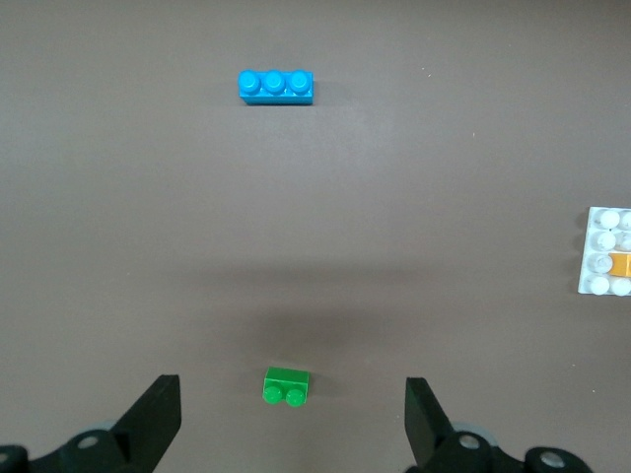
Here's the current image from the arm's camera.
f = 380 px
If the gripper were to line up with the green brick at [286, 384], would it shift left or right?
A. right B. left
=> B. left
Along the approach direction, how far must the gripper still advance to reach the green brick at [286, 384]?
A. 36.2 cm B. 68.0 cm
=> A. 36.2 cm
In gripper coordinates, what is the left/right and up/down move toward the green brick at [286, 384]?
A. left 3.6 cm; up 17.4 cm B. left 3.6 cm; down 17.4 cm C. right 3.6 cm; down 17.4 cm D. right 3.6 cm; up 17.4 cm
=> B. left 3.6 cm; down 17.4 cm
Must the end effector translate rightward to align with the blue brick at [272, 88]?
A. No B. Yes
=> A. No
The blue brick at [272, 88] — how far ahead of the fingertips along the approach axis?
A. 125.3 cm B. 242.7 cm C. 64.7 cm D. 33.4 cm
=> D. 33.4 cm
